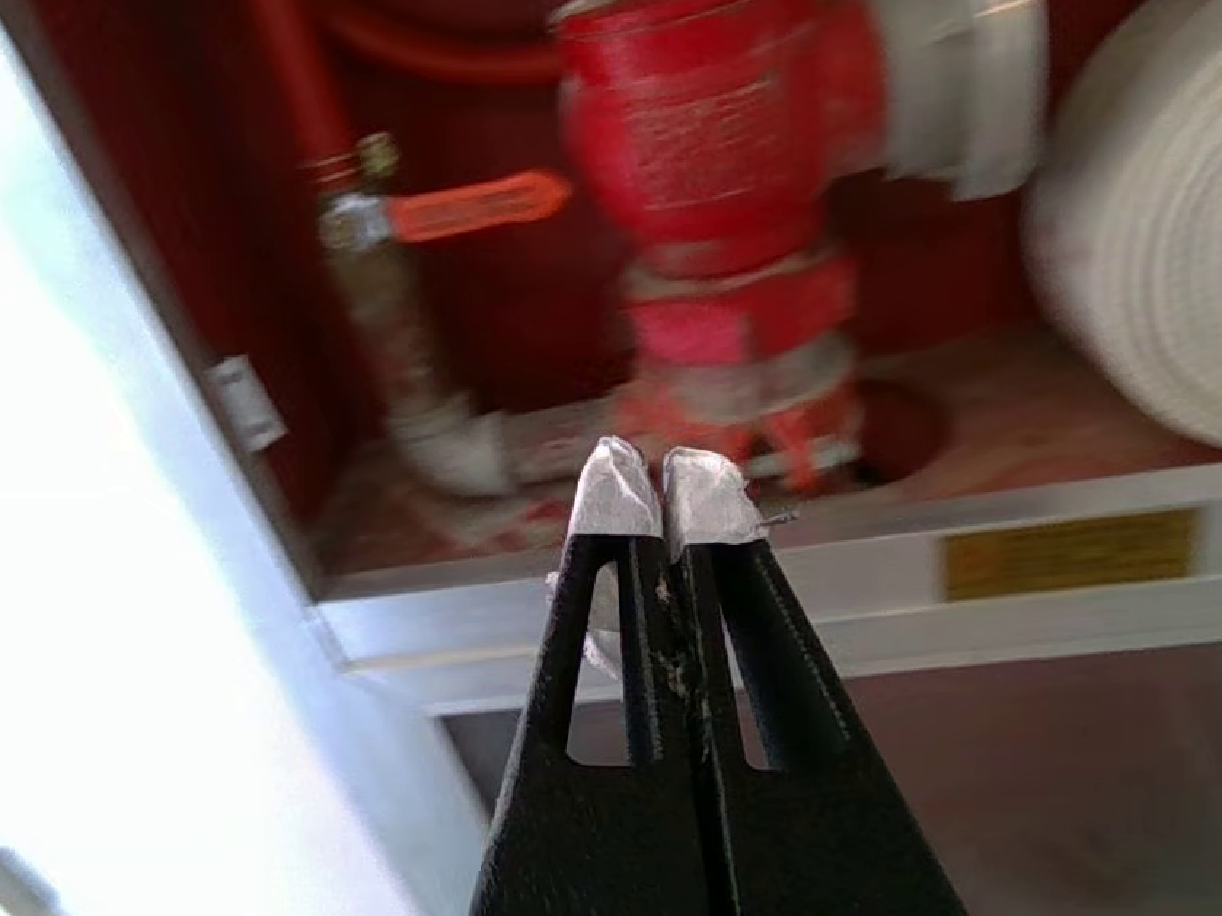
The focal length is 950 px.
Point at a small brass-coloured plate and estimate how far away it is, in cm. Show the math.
Position in the image: (1107, 551)
Opposite edges: (944, 569), (1194, 542)
Span in the image = sqrt((1194 - 944)^2 + (569 - 542)^2) = 251 px
Actual span ≈ 9.1 cm
Distance from the camera = focal length * actual span / span in the image = 950 * 9.1 / 251 = 34.4 cm
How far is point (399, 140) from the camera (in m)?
0.42
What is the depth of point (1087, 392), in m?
0.42
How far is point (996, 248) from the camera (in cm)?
45.6
